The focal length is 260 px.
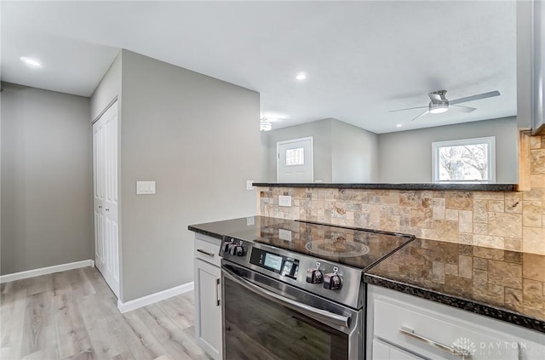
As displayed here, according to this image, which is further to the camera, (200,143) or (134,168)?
(200,143)

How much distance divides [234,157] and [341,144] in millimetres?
2862

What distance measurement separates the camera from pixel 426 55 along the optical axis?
258 centimetres

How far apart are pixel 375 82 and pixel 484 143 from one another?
3.75m

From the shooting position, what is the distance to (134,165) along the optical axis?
2.40 metres

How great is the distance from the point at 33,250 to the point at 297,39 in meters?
3.94

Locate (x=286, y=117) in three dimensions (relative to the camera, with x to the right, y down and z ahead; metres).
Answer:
(0.28, -1.22, 5.03)

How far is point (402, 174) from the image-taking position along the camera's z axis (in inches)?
257

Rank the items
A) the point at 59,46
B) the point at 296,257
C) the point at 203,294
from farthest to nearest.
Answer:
the point at 59,46 > the point at 203,294 > the point at 296,257

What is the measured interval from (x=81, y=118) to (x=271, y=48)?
2.89 m

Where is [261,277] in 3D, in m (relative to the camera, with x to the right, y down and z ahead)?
(-0.05, 0.43, 1.12)

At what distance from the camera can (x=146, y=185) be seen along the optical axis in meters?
2.47

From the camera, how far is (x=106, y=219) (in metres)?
2.93

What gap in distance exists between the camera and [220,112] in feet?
10.2

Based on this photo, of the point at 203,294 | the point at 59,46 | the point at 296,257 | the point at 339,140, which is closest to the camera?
the point at 296,257

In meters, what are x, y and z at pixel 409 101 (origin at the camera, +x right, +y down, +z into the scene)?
(2.17, -1.24, 4.07)

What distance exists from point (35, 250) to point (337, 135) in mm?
5060

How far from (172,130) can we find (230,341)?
2058 mm

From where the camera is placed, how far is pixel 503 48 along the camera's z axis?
2.45m

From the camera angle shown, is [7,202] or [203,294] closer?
[203,294]

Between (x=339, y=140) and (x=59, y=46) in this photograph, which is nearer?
(x=59, y=46)

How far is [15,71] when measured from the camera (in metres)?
2.73

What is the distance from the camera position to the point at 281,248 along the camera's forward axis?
110 cm
